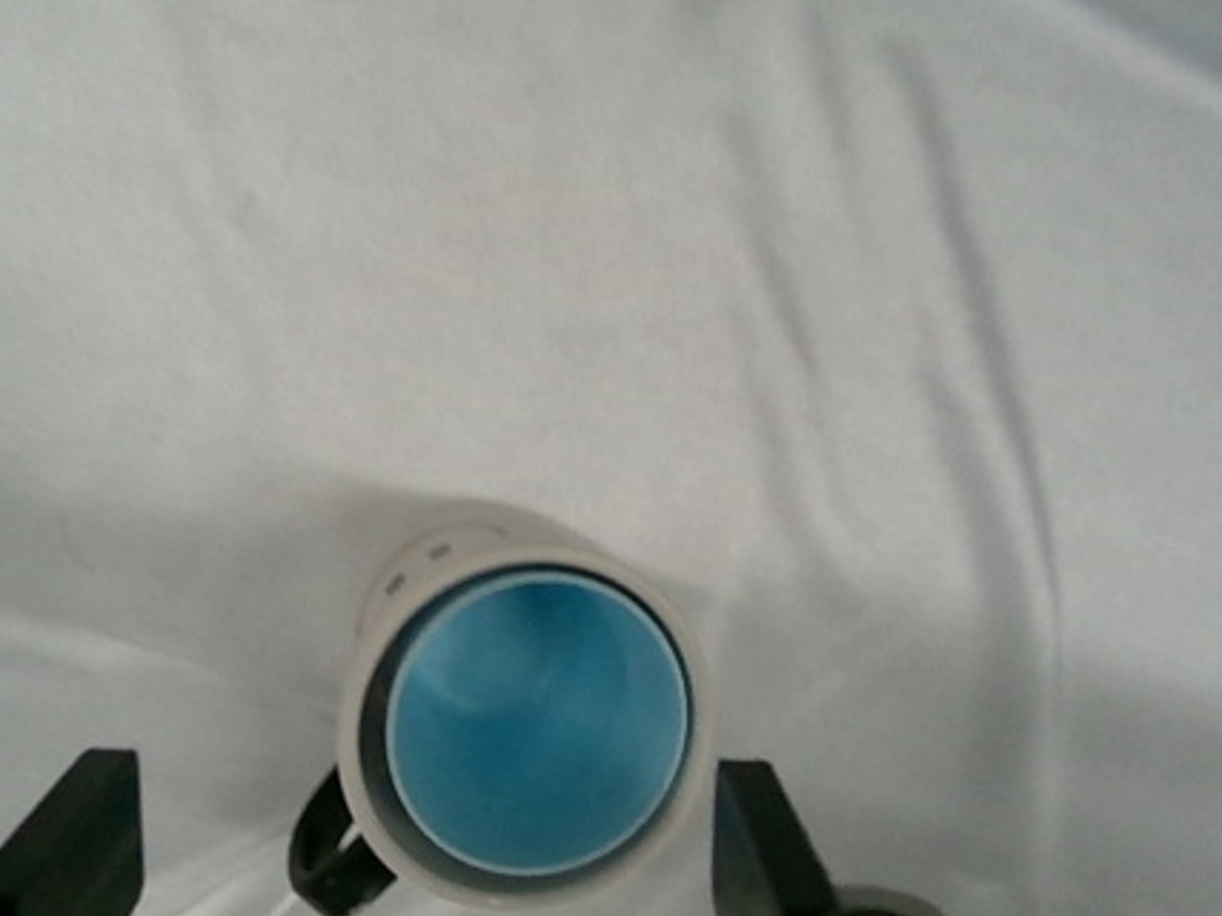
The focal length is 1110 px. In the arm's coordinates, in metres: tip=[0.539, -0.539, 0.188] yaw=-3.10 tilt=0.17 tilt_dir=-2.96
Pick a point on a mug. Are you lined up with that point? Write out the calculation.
Mug: at (445, 562)
Where the gripper would land: (381, 624)
Offset right in the image ≈ 0.018 m
Offset up in the image ≈ 0.012 m
Image right, in the arm's axes = (cos(yaw), sin(yaw)) = (cos(-3.10), sin(-3.10)) = (-0.999, -0.042)
Image up, in the arm's axes = (-sin(yaw), cos(yaw)) = (0.042, -0.999)
Move = offset right × image right + offset up × image up = 0.018 × (-0.999, -0.042) + 0.012 × (0.042, -0.999) = (-0.017, -0.013) m
Target = tip + move = (0.539, -0.539) + (-0.017, -0.013) = (0.522, -0.552) m
Distance to move = √((-0.017)² + (-0.013)²) = 0.021 m
Lined up (within 0.02 m)? 0.021 ≥ 0.02, so no
